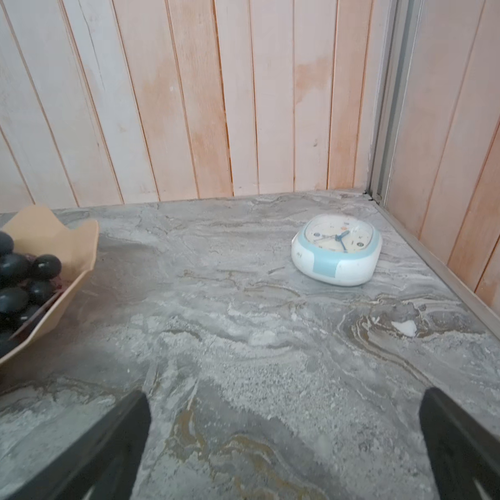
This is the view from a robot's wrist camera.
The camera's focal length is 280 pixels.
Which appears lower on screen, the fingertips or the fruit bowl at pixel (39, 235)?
The fingertips are lower in the picture.
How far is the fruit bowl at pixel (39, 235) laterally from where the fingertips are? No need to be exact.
Looks like 10 inches to the left.
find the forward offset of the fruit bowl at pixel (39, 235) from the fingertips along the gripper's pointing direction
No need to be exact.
About 9 inches.
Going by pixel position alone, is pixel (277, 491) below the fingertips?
Yes.
